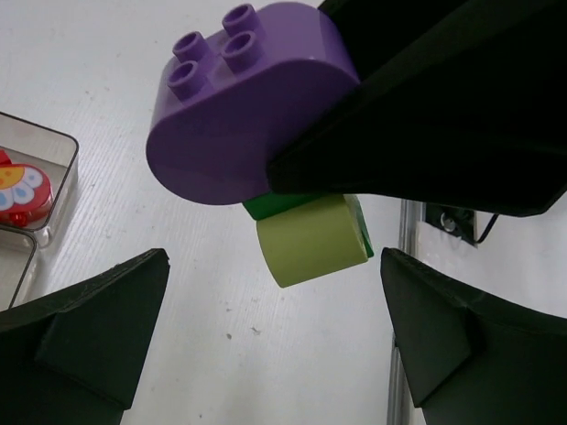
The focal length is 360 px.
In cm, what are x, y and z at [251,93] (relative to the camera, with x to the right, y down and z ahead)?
(-0.8, -2.8, 8.5)

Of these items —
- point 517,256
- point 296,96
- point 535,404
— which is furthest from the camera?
point 517,256

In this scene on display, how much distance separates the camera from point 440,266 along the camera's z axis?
0.515 m

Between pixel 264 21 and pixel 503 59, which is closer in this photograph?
pixel 503 59

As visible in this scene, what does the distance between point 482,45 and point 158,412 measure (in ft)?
1.100

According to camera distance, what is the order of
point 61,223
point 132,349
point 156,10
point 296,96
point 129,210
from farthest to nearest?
1. point 156,10
2. point 129,210
3. point 61,223
4. point 132,349
5. point 296,96

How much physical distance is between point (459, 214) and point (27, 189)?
1.827 feet

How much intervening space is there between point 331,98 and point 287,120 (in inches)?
0.48

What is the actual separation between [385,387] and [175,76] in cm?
42.7

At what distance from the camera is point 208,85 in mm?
88

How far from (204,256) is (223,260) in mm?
19

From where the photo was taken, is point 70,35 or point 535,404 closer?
point 535,404

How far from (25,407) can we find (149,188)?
295 mm

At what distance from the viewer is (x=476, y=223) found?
1.920 feet

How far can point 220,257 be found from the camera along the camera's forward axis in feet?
1.188

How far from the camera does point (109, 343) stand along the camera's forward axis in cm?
10.2

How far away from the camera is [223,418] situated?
31.9 cm

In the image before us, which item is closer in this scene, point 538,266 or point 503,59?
point 503,59

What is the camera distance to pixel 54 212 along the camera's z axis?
287 millimetres

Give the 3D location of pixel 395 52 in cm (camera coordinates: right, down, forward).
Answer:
(3.6, -5.1, 11.5)

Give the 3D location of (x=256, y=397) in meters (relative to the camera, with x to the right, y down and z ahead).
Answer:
(-0.025, 0.177, 0.338)

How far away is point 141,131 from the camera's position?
1.184ft

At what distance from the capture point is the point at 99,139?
33.8 cm
